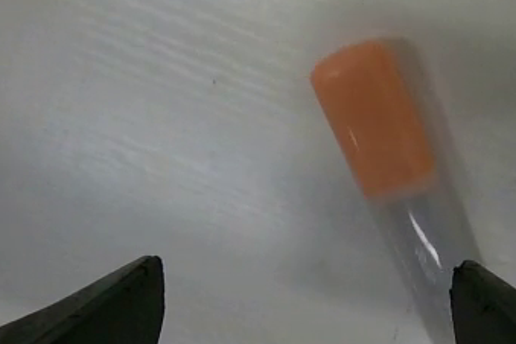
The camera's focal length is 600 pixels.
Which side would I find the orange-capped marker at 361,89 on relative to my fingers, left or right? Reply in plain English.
With respect to the fingers, the orange-capped marker at 361,89 is located on the right.
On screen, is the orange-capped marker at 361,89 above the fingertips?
Yes.
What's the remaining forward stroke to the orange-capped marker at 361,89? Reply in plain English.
Only counting the approach direction, the orange-capped marker at 361,89 is forward of the fingertip plane by 4.8 cm.
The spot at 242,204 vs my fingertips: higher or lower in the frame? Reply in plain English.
In the frame, the spot at 242,204 appears higher than the fingertips.
